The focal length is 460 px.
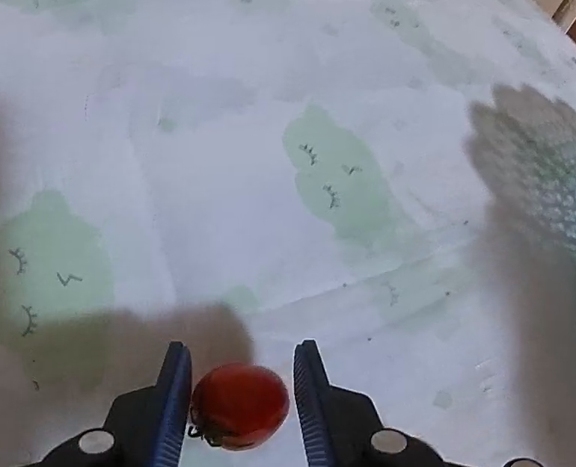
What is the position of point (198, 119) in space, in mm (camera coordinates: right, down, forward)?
(-38, -49, 190)

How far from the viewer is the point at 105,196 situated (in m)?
0.159

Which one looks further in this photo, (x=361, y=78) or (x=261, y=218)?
(x=361, y=78)

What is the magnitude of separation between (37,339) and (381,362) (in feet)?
0.381

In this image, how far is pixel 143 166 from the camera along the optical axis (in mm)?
170

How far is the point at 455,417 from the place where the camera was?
0.153 meters

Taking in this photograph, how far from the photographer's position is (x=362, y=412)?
0.090 meters

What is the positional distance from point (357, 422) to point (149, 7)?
230 mm

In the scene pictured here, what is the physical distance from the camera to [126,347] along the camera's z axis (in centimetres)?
13.5

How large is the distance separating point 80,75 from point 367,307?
15.9 cm

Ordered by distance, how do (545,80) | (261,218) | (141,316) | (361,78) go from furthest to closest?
(545,80), (361,78), (261,218), (141,316)

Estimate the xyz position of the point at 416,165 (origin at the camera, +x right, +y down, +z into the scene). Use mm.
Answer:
(62, -32, 214)

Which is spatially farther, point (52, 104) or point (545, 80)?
point (545, 80)

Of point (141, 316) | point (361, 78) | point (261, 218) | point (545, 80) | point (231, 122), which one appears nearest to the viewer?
point (141, 316)

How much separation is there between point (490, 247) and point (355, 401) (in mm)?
137

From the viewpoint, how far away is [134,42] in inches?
8.07

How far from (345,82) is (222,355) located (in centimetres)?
15.5

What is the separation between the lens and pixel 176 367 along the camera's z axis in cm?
10.8

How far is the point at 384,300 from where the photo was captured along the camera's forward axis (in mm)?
170

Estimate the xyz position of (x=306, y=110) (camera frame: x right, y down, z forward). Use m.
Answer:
(0.009, -0.057, 0.211)

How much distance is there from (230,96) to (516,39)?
11.32 inches

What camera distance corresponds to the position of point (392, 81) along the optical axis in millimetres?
244

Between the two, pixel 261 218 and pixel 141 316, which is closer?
pixel 141 316
